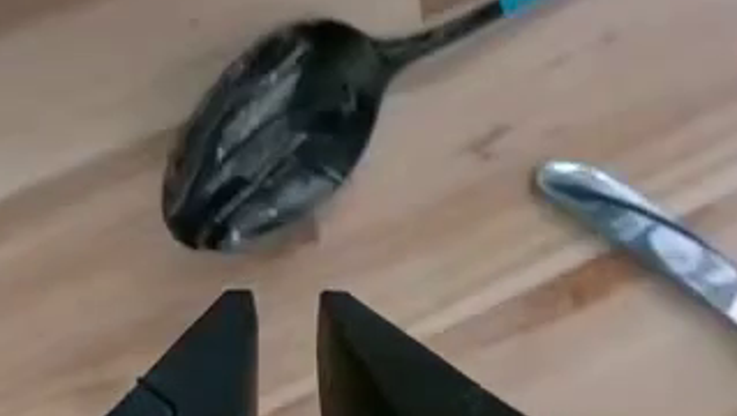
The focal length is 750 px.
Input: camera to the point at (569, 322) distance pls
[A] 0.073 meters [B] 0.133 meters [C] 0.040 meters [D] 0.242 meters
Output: [D]
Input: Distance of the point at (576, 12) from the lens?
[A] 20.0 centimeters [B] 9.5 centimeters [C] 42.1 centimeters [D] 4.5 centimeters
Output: [A]
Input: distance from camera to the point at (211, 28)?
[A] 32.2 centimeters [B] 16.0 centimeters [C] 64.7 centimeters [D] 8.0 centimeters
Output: [B]
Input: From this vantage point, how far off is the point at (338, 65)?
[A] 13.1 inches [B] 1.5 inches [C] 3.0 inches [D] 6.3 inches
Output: [D]
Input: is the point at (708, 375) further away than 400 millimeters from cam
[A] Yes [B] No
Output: [B]
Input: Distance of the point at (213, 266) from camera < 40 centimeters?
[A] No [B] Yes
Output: [B]
